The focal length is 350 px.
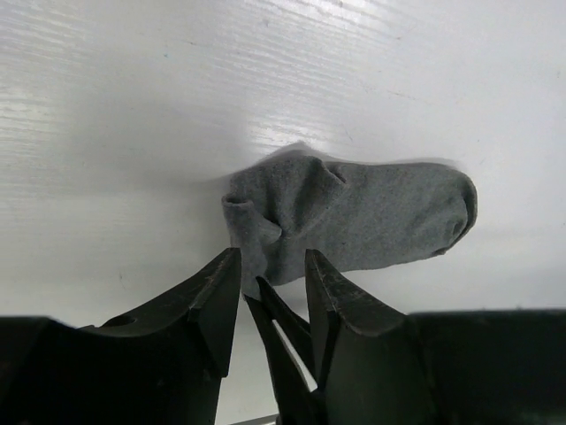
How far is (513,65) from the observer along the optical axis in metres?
0.197

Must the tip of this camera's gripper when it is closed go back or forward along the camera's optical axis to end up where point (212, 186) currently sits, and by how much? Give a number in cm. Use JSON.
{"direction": "forward", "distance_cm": 2.6}

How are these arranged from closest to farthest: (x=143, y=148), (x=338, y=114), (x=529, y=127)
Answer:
(x=143, y=148), (x=338, y=114), (x=529, y=127)

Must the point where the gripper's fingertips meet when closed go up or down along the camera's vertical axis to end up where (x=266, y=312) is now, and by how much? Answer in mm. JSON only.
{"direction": "down", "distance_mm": 35}

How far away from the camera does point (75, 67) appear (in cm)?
12.7

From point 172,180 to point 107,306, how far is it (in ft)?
0.293

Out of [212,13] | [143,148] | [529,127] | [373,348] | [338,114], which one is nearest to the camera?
[373,348]

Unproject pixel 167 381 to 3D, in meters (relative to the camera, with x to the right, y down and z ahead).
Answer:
(-0.021, 0.030, 0.062)

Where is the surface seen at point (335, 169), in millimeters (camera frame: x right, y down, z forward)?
(28, -27, 193)

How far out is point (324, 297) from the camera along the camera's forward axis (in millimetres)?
92

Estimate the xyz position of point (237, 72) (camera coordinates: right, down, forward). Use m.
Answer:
(-0.021, -0.062, 0.148)

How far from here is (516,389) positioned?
3.0cm

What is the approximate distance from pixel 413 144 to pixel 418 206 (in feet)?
0.162

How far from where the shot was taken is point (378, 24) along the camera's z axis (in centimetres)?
15.7

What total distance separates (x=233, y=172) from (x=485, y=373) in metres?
0.156

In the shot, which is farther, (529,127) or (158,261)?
(529,127)

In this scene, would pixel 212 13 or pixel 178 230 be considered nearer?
pixel 212 13

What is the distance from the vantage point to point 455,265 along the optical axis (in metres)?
0.301

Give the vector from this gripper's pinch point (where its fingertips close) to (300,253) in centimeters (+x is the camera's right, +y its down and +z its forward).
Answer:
(1.5, 0.7, 7.1)

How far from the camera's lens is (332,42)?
0.155 meters

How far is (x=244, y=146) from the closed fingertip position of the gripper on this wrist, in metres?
0.056

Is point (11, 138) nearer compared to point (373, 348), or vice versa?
point (373, 348)

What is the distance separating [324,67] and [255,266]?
0.370 feet

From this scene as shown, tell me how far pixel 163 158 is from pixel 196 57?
47 mm

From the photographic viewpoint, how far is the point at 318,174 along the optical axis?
0.189 m

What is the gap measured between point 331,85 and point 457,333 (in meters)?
0.153

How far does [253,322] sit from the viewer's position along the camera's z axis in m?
0.250
